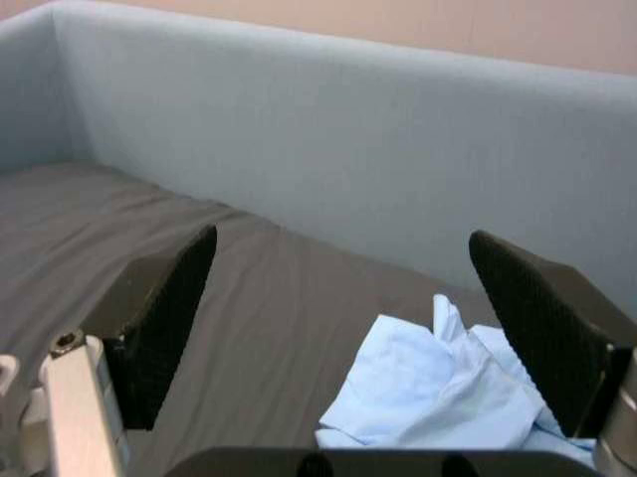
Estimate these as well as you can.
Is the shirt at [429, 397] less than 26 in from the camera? Yes.
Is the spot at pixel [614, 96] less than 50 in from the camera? Yes.
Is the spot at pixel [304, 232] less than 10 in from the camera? No.
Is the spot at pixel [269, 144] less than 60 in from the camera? Yes.
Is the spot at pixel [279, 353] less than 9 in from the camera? No.
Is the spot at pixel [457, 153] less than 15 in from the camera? No.
